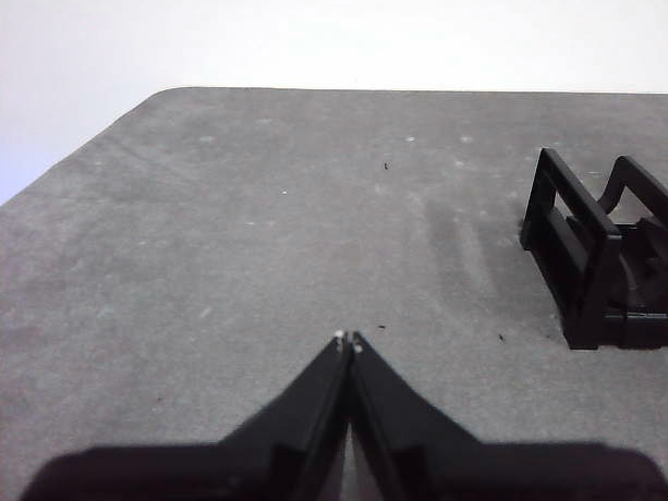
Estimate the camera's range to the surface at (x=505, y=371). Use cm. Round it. Around 28 cm.
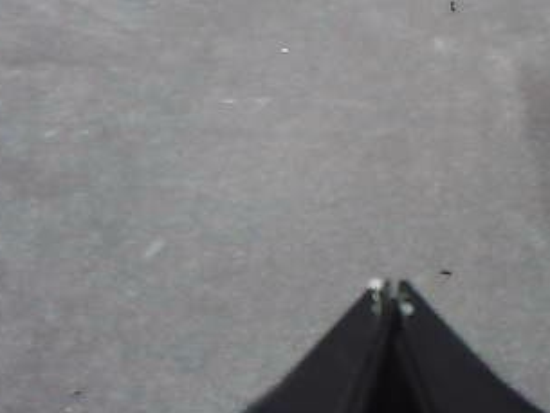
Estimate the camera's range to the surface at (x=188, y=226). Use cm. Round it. Around 34 cm.
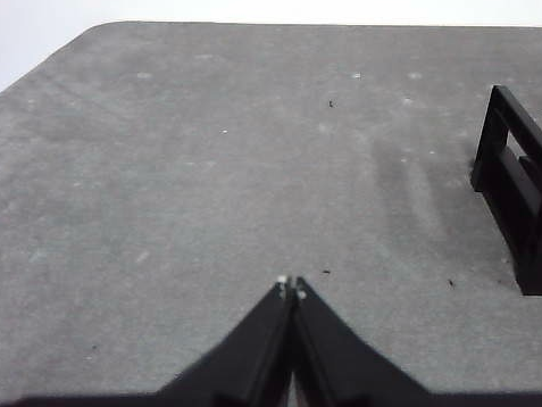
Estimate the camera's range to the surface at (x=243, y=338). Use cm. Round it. Around 10 cm.
